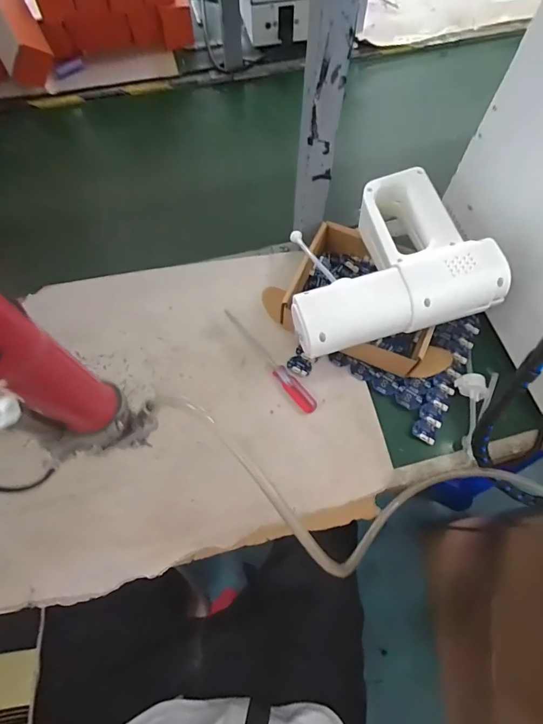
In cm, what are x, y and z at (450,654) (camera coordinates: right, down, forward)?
(35.4, 57.8, 77.9)

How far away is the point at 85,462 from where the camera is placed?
1.391 feet

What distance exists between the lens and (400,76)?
2.565 ft

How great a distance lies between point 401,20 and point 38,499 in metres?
1.061

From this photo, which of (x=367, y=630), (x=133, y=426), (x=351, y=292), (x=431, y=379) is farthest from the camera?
(x=367, y=630)

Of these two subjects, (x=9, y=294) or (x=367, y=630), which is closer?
(x=9, y=294)

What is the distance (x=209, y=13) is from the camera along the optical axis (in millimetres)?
859

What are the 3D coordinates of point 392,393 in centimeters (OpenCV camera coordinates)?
(14.1, 3.6, 46.0)

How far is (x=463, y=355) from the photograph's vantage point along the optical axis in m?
0.477

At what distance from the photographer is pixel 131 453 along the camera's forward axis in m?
0.443

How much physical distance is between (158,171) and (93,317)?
19.14 inches

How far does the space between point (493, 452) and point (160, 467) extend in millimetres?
375

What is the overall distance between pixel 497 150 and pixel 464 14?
2.105 ft

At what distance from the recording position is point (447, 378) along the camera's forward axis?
1.519 ft

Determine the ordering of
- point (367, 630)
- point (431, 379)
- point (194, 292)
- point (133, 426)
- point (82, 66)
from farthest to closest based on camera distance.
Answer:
1. point (367, 630)
2. point (82, 66)
3. point (194, 292)
4. point (431, 379)
5. point (133, 426)

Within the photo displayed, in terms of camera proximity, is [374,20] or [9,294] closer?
[9,294]

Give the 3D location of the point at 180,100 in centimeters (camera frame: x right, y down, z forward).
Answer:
(-17.3, -49.5, 74.7)

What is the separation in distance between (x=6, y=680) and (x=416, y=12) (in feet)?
5.503

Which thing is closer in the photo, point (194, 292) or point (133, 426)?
point (133, 426)

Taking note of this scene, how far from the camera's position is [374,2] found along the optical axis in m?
0.835

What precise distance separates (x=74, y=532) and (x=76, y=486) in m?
0.047

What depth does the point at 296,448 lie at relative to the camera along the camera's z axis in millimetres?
444

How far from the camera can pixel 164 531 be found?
413 mm
